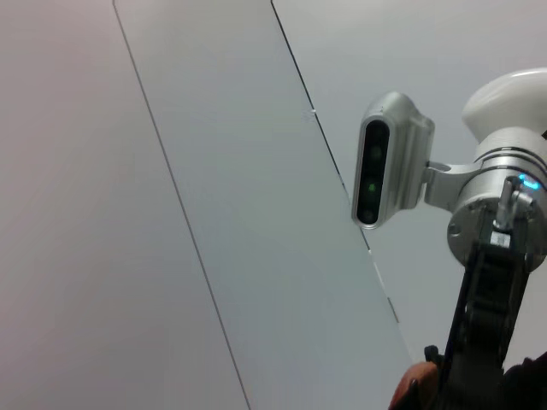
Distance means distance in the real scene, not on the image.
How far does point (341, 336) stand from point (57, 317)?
0.43m

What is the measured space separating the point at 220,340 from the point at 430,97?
0.50 meters

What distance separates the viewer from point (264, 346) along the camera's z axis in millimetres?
611

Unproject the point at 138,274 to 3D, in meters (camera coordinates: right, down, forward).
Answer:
(-0.125, 0.065, 0.505)

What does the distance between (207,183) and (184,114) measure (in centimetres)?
9.1

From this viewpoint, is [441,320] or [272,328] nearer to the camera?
[272,328]

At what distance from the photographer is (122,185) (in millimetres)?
528

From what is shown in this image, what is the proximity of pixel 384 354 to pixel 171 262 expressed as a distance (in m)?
0.43

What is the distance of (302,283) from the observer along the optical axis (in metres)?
0.71

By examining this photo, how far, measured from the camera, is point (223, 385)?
0.54 meters

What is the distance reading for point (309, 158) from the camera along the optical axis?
2.804 feet

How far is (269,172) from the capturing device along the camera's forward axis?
0.75 m

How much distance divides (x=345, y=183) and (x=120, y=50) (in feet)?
1.48

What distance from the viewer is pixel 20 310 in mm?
406

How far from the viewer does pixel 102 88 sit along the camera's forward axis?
0.55 metres

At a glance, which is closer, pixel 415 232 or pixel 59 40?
pixel 59 40

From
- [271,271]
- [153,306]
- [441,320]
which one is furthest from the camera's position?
[441,320]

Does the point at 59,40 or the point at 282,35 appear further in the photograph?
the point at 282,35

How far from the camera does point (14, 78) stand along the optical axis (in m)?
0.47

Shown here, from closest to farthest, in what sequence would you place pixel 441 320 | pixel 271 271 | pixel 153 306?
pixel 153 306, pixel 271 271, pixel 441 320

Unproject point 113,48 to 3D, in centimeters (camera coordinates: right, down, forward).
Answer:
(-17.3, -17.8, 58.8)

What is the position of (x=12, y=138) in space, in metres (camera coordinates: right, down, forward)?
(-0.218, -0.059, 0.450)

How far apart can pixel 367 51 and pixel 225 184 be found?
36.9cm
